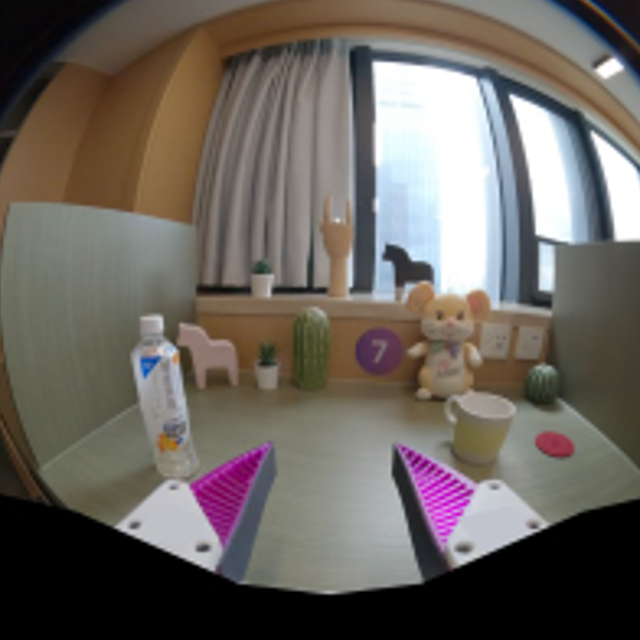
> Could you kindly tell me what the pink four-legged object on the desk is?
It is a pink horse figurine.
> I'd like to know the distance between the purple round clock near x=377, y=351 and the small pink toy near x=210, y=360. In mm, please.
About 401 millimetres apart.
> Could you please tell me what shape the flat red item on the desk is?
Round and flat
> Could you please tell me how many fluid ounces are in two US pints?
32 US fluid ounces
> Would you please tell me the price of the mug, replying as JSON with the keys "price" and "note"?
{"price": null, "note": "The photo doesn't show what the mug cost, so I can't tell."}
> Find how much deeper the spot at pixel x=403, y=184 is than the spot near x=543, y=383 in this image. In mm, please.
About 704 millimetres.
